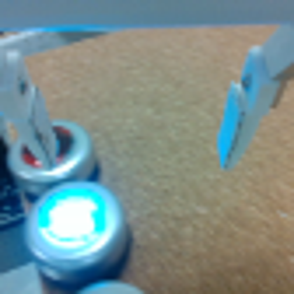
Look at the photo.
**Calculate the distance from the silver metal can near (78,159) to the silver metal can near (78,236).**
7.2 cm

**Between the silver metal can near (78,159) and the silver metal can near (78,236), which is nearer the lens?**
The silver metal can near (78,236)

